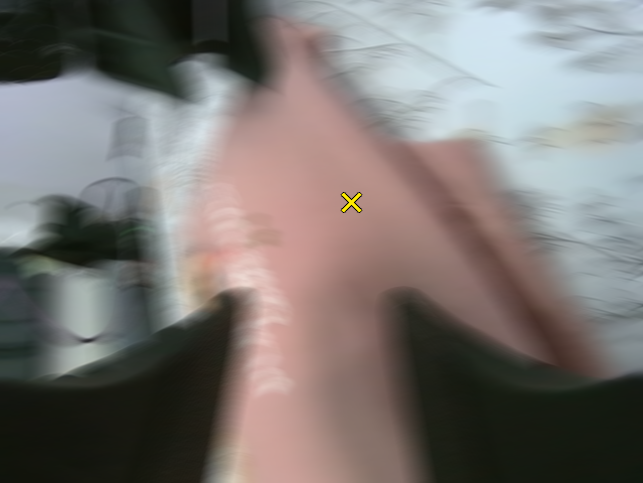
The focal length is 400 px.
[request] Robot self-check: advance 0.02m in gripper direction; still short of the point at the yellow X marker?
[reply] yes
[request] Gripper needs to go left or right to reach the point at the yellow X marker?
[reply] right
